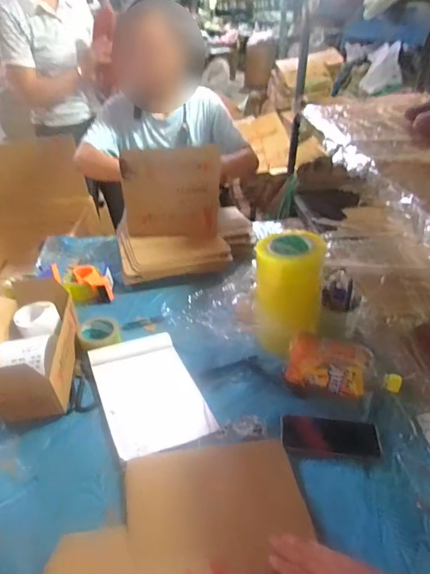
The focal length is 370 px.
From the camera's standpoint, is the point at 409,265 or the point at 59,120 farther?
the point at 59,120

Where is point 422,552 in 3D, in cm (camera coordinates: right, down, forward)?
(29.7, 38.4, 52.5)

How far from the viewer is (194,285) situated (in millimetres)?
1105

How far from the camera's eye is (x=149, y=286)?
1085mm

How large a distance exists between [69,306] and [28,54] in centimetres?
131.3

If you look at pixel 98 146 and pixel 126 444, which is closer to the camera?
pixel 126 444

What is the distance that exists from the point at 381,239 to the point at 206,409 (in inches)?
36.51

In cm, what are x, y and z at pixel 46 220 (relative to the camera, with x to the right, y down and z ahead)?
(-89.1, -33.9, 194.6)

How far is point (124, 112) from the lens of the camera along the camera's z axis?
1322 mm

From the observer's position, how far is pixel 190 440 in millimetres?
649

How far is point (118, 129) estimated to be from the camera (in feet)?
4.347

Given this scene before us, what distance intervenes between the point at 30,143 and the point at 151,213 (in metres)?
1.057

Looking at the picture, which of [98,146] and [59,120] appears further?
[59,120]

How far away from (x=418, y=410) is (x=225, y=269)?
594 mm

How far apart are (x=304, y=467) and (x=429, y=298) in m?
0.638

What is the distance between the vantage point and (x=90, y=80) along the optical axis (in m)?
1.710

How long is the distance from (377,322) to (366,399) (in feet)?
0.831

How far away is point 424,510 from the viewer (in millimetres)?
575

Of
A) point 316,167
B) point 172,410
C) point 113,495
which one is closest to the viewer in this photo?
point 113,495

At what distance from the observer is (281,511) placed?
54.1cm

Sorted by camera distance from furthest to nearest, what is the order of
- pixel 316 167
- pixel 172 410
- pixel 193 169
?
pixel 316 167
pixel 193 169
pixel 172 410

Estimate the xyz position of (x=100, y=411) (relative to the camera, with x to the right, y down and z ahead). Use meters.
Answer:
(-0.225, 0.245, 0.685)

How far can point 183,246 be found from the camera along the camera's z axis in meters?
1.151
